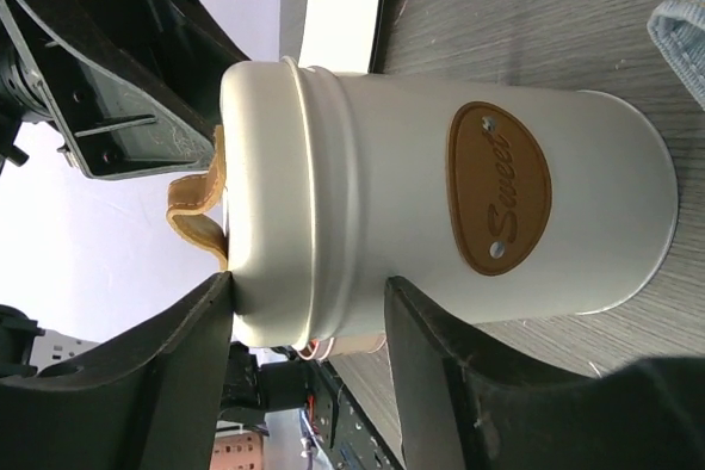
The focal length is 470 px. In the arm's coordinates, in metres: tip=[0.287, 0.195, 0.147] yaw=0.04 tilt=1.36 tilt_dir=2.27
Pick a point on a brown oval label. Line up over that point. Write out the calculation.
Brown oval label: at (499, 179)
Going straight down, the gripper lands at: (631, 269)
Error right in the picture: about 0.021 m, after correcting for the viewing angle (in raw pixels, the point is left of the landing spot)
Error up in the picture: about 0.033 m
Picture right, in the arm's axes = (cos(yaw), sin(yaw)) = (cos(0.04), sin(0.04)) = (0.999, 0.040)
Picture up, in the arm's axes = (-sin(yaw), cos(yaw)) = (-0.040, 0.999)
Move = error right * picture right + error up * picture up = 0.021 * (0.999, 0.040) + 0.033 * (-0.040, 0.999) = (0.020, 0.034) m
Goal = tip + move = (0.287, 0.195) + (0.020, 0.034) = (0.307, 0.229) m
Length of the move = sqrt(0.020^2 + 0.034^2) = 0.039 m
Lined up to begin with (within 0.02 m)? 0.039 >= 0.02, so no
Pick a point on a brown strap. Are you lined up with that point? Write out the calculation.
Brown strap: at (195, 195)
Going straight down, the gripper lands at: (631, 269)
Error right in the picture: about -0.017 m
Error up in the picture: about 0.029 m
Picture right, in the arm's axes = (cos(yaw), sin(yaw)) = (cos(0.04), sin(0.04)) = (0.999, 0.040)
Picture up, in the arm's axes = (-sin(yaw), cos(yaw)) = (-0.040, 0.999)
Move = error right * picture right + error up * picture up = -0.017 * (0.999, 0.040) + 0.029 * (-0.040, 0.999) = (-0.018, 0.028) m
Goal = tip + move = (0.287, 0.195) + (-0.018, 0.028) = (0.269, 0.223) m
Length of the move = sqrt((-0.018)^2 + 0.028^2) = 0.033 m
Lined up (within 0.02 m)? 0.033 >= 0.02, so no
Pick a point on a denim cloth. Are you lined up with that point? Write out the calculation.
Denim cloth: at (682, 6)
Going straight down, the gripper lands at: (631, 269)
Error right in the picture: about 0.065 m
Error up in the picture: about 0.070 m
Picture right, in the arm's axes = (cos(yaw), sin(yaw)) = (cos(0.04), sin(0.04)) = (0.999, 0.040)
Picture up, in the arm's axes = (-sin(yaw), cos(yaw)) = (-0.040, 0.999)
Move = error right * picture right + error up * picture up = 0.065 * (0.999, 0.040) + 0.070 * (-0.040, 0.999) = (0.062, 0.073) m
Goal = tip + move = (0.287, 0.195) + (0.062, 0.073) = (0.349, 0.268) m
Length of the move = sqrt(0.062^2 + 0.073^2) = 0.096 m
Lined up (within 0.02 m)? 0.096 >= 0.02, so no
